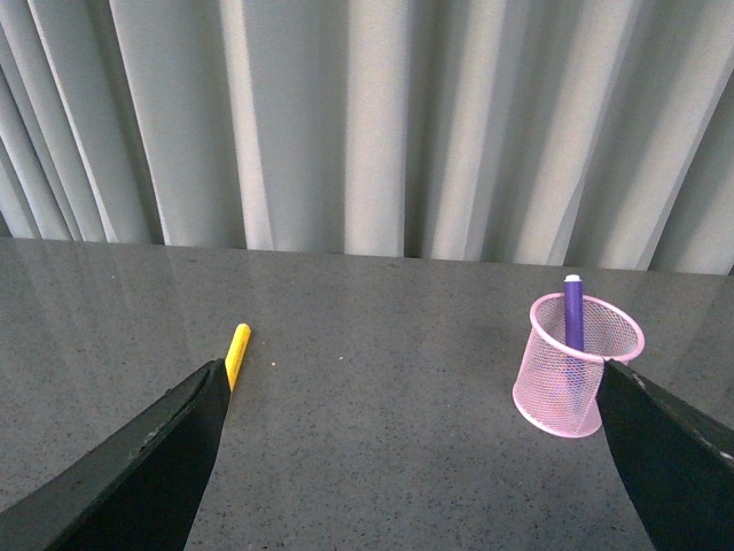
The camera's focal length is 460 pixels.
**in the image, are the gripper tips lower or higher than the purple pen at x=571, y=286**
lower

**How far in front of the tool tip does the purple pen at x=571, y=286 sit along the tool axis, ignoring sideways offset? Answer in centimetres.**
26.5

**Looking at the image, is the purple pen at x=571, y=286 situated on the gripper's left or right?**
right

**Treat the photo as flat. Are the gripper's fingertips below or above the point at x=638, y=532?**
above

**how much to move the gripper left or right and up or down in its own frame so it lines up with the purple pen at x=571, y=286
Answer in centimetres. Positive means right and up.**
(17.0, -13.2)

